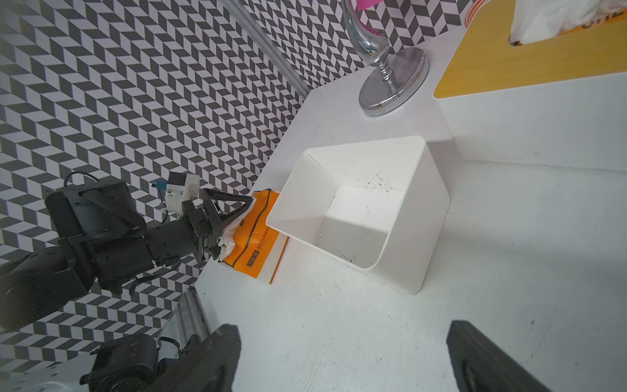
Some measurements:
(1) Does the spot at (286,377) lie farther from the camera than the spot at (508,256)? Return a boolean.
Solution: True
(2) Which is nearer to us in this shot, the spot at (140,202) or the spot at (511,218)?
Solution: The spot at (511,218).
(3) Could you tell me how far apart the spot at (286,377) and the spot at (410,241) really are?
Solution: 9.4 inches.
